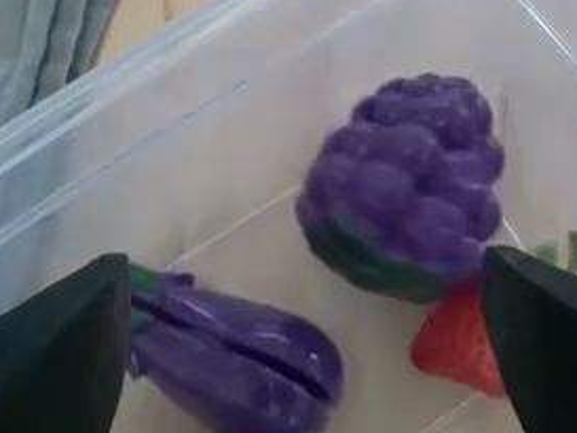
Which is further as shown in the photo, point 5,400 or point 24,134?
point 24,134

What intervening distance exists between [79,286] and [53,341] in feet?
0.056

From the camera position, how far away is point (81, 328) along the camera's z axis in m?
0.082

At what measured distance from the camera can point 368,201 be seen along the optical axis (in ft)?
0.532

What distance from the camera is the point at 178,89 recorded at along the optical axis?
14.0cm

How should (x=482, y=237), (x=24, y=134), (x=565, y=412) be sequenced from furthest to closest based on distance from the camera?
(x=482, y=237) > (x=24, y=134) > (x=565, y=412)

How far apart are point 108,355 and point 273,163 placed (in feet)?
0.408

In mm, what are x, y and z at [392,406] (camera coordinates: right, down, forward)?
(28, 52, 196)

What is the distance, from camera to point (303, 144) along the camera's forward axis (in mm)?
210

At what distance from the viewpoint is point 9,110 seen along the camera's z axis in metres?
0.201

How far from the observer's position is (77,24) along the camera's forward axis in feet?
0.697

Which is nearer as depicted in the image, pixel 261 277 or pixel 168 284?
pixel 168 284

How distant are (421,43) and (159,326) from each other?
11.8 cm

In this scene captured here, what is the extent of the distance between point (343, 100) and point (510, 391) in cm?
12.8

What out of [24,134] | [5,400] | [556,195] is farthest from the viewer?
[556,195]

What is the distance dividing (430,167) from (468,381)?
5.9 cm

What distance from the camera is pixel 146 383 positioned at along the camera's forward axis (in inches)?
7.83

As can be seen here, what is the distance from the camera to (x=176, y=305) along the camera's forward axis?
17.5 cm

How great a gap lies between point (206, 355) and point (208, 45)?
3.08 inches

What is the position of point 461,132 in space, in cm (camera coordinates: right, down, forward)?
(4.1, -2.0, 16.5)

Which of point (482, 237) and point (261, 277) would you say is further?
point (261, 277)

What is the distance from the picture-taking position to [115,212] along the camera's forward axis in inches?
8.21

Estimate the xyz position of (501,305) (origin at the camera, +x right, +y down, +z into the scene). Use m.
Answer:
(0.030, 0.013, 0.102)
